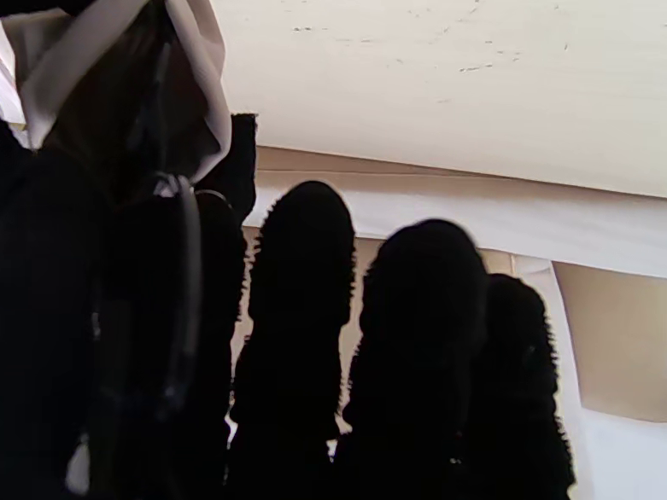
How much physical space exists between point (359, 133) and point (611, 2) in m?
0.229

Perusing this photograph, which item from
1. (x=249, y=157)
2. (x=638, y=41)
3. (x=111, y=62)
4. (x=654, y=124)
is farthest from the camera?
(x=654, y=124)

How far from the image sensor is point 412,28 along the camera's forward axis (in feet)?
1.082

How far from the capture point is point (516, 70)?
34.1cm

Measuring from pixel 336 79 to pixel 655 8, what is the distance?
214mm

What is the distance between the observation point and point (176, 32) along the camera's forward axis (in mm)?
107

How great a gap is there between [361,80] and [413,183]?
4.88 inches

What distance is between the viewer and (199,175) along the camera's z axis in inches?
4.91

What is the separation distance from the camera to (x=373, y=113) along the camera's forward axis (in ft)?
1.413

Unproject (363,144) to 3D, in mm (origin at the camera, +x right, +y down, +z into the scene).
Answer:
(28, -106, 484)

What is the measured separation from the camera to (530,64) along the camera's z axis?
332 millimetres

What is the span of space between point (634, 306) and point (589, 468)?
13.6cm

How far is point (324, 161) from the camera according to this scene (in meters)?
0.513

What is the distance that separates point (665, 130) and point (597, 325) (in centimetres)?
15.5

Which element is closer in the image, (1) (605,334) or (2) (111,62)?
(2) (111,62)

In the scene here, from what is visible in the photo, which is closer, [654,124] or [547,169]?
[654,124]

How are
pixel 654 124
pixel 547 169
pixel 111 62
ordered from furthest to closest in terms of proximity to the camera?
1. pixel 547 169
2. pixel 654 124
3. pixel 111 62

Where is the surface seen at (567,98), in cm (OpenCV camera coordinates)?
(16.3, -10.6, 35.3)

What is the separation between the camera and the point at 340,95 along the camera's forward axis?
1.378ft

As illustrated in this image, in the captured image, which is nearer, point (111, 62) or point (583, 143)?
point (111, 62)

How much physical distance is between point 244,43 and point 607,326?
1.245 ft

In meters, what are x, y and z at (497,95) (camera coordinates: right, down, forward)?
(0.119, -0.114, 0.367)

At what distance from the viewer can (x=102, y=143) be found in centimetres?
11.0
